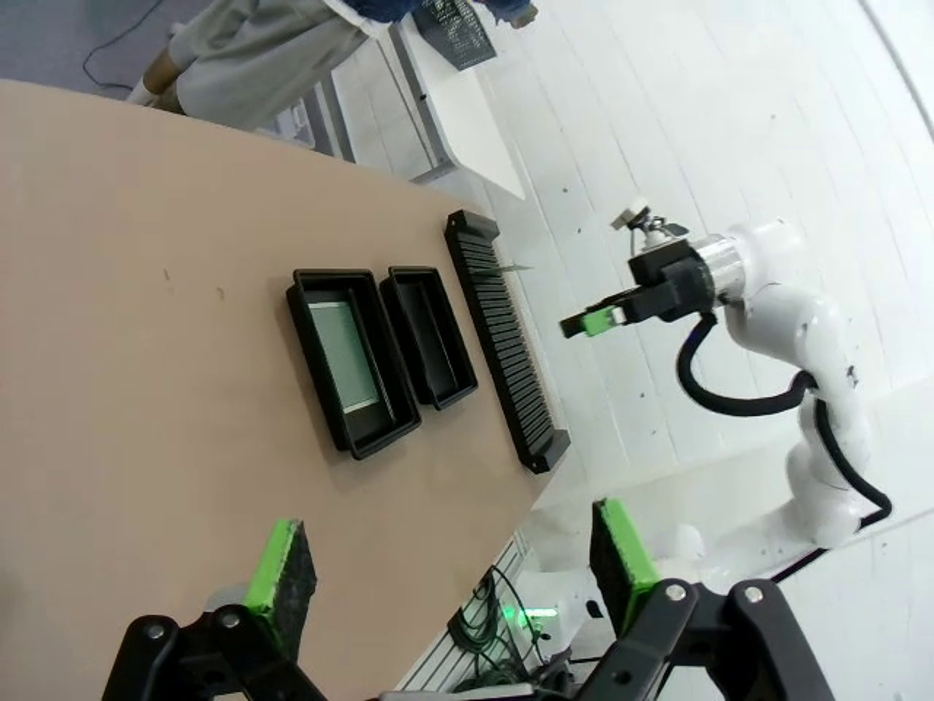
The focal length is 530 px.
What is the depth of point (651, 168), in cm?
188.5
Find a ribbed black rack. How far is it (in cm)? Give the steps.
Location: (540, 441)
Opposite edges: (463, 211), (551, 468)
Size in the image = sqrt((551 - 463)^2 + (468 - 211)^2) = 272 px
Physical size: about 46.7 cm
Distance from the camera = focal length * physical size / size in the image = 530 * 46.7 / 272 = 91.0 cm
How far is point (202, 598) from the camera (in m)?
0.31
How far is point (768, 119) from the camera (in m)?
1.67
